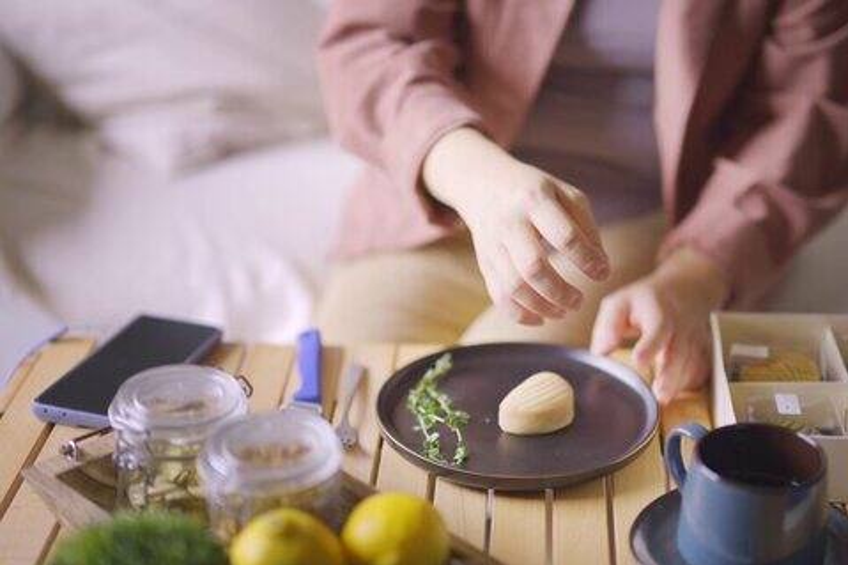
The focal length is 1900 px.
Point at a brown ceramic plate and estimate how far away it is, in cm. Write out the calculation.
Location: (524, 457)
Edge pixels: (376, 408), (655, 418)
Span in the image = √((655 − 376)² + (418 − 408)²) = 279 px
Physical span ≈ 20.5 cm
Distance = focal length × physical span ÷ span in the image = 1900 × 20.5 ÷ 279 = 139.6 cm
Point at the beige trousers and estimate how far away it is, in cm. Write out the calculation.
Location: (462, 294)
Edge pixels: (321, 312), (650, 270)
Span in the image = √((650 − 321)² + (312 − 270)²) = 332 px
Physical span ≈ 29.0 cm
Distance = focal length × physical span ÷ span in the image = 1900 × 29.0 ÷ 332 = 166.0 cm
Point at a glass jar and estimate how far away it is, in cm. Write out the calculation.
Location: (169, 433)
Edge pixels: (137, 507), (199, 367)
Span in the image = √((199 − 137)² + (507 − 367)²) = 153 px
Physical span ≈ 10.0 cm
Distance = focal length × physical span ÷ span in the image = 1900 × 10.0 ÷ 153 = 124.2 cm
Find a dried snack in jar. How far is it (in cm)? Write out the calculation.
Location: (273, 470)
Edge pixels: (204, 479), (342, 459)
Span in the image = √((342 − 204)² + (479 − 459)²) = 139 px
Physical span ≈ 8.7 cm
Distance = focal length × physical span ÷ span in the image = 1900 × 8.7 ÷ 139 = 118.9 cm
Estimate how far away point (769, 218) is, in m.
1.636
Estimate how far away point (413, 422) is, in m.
1.385
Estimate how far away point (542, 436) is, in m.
1.363
